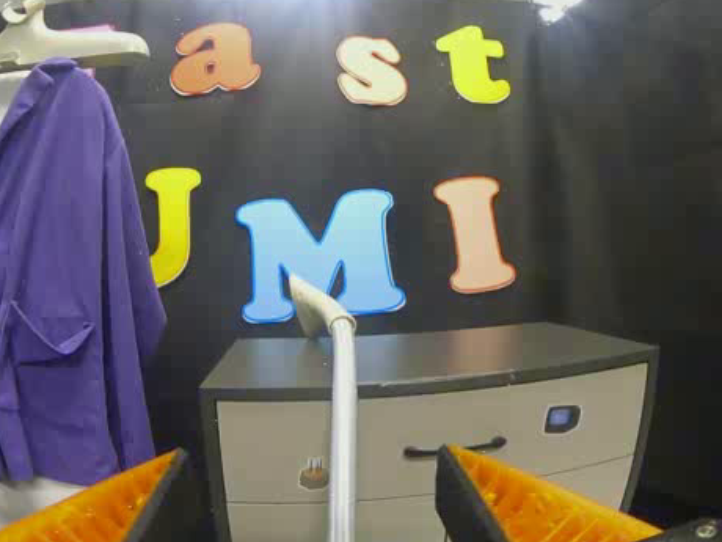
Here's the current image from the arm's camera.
Given the point at (721, 261) and the point at (320, 225), the farther one from the lens is the point at (320, 225).
Given the point at (542, 250) and the point at (151, 454), the farther one from the lens is the point at (542, 250).
Given the point at (594, 107) and the point at (451, 424), the farther one from the lens is the point at (594, 107).
In camera coordinates, the point at (485, 402) has a depth of 53.5 cm.
